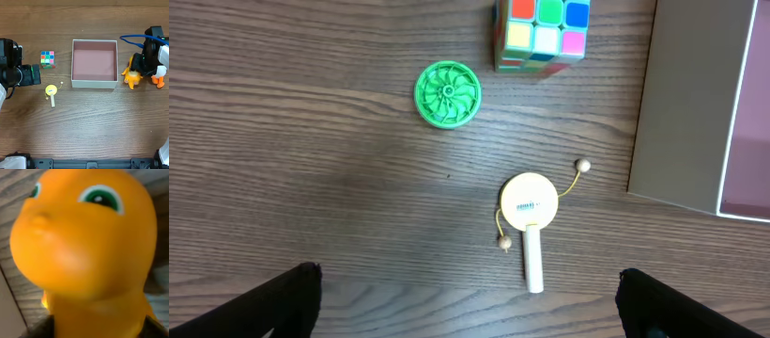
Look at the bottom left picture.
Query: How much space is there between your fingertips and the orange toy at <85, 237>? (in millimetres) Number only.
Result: 55
